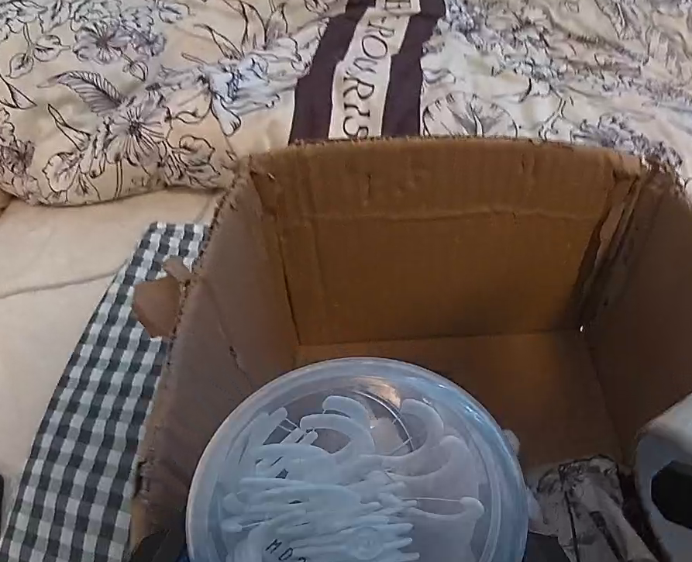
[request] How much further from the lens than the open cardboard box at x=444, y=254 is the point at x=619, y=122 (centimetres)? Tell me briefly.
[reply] 15.3 cm.
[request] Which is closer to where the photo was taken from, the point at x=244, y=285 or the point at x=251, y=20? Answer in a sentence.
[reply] The point at x=244, y=285 is in front.
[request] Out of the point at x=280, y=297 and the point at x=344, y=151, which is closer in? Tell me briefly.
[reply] The point at x=344, y=151, it seems.
